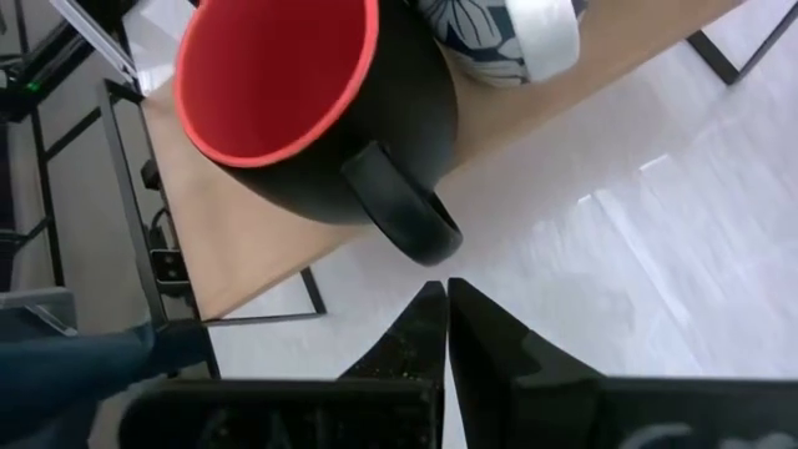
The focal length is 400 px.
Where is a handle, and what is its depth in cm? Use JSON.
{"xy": [408, 213], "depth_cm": 12.7}
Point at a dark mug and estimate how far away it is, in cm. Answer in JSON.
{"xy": [262, 95], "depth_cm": 17.4}
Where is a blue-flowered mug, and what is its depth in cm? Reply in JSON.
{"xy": [536, 51], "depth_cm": 12.2}
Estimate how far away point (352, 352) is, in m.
0.385
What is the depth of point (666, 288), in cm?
29.2
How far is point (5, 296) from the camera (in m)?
1.067
